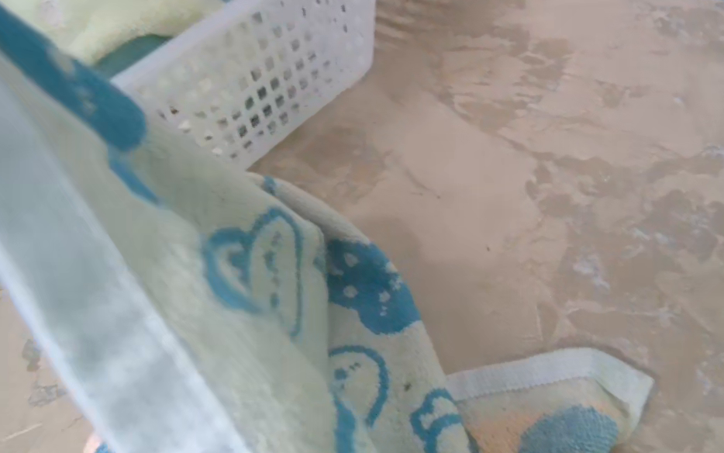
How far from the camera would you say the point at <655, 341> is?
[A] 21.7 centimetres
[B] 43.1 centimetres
[A] 21.7 centimetres
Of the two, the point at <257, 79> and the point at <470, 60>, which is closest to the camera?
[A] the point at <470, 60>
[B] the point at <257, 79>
[B] the point at <257, 79>
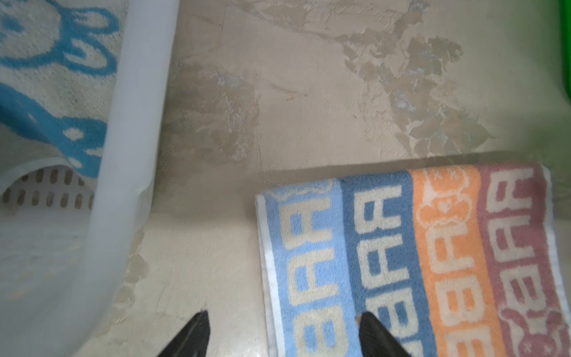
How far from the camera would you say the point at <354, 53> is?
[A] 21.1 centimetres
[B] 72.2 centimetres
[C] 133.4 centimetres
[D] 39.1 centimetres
[A] 21.1 centimetres
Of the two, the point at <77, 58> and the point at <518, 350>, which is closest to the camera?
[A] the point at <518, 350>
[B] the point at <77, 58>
[B] the point at <77, 58>
